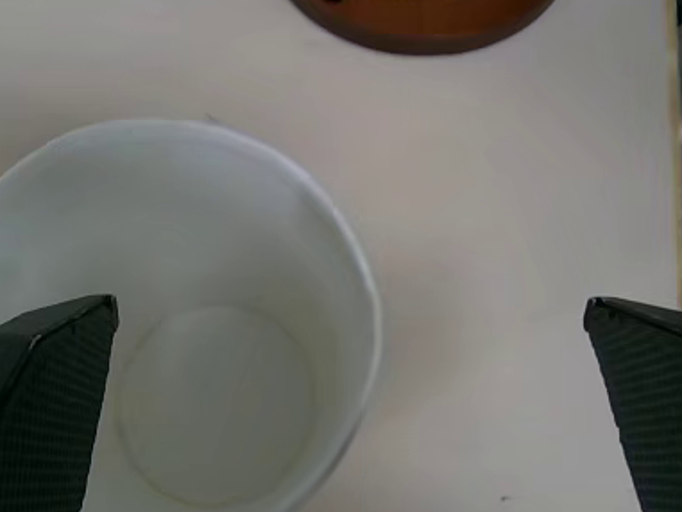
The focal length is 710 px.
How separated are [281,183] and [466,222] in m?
0.10

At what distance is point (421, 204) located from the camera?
21.4 cm

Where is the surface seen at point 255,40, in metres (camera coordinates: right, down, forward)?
(-0.028, -0.071, 0.231)

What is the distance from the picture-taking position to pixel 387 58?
0.23 meters

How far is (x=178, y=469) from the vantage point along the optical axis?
0.591ft

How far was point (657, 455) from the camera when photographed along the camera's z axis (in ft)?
0.29

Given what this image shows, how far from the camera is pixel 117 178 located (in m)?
0.13

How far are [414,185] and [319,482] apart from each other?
126 mm

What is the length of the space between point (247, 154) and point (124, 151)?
0.073 feet

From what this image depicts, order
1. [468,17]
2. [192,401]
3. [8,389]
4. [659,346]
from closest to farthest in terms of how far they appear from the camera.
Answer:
[8,389], [659,346], [192,401], [468,17]

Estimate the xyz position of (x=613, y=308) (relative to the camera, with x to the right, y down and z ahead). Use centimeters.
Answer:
(3.7, 0.7, 10.1)

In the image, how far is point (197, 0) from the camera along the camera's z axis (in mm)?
235

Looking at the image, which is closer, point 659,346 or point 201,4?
point 659,346

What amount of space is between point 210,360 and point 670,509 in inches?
5.07

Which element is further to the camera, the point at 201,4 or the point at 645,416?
the point at 201,4

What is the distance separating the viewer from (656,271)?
0.691ft

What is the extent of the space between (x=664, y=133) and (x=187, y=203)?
15.8cm

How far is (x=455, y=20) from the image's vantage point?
227mm

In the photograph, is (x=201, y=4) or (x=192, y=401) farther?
(x=201, y=4)

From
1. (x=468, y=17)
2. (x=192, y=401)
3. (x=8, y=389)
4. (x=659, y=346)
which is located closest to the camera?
(x=8, y=389)

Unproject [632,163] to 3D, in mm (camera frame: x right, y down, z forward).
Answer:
(87, -28, 221)

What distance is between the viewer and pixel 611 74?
23.1cm
